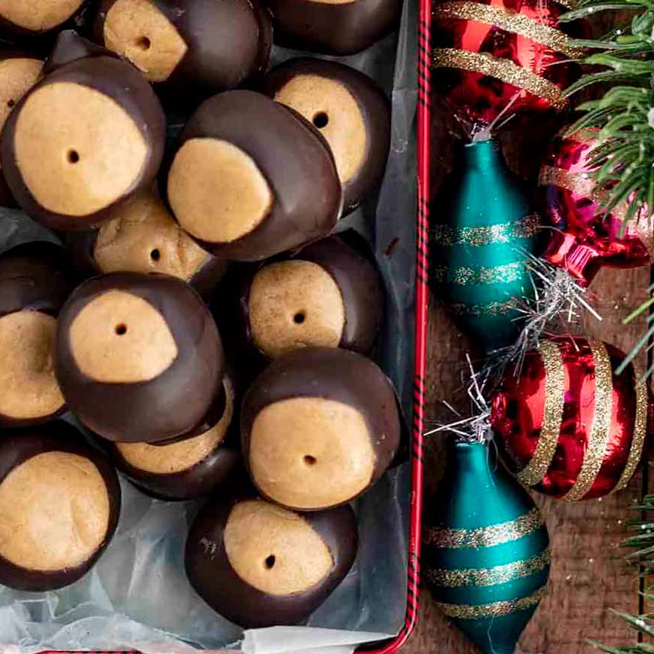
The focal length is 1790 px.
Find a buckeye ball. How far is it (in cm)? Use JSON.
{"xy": [83, 141], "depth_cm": 31.1}
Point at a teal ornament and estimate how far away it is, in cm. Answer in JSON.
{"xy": [486, 551], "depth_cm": 35.6}
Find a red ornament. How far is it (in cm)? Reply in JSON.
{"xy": [579, 420], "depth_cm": 35.0}
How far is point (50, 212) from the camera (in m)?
0.318
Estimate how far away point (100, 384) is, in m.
0.312
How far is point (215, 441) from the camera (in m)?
0.343
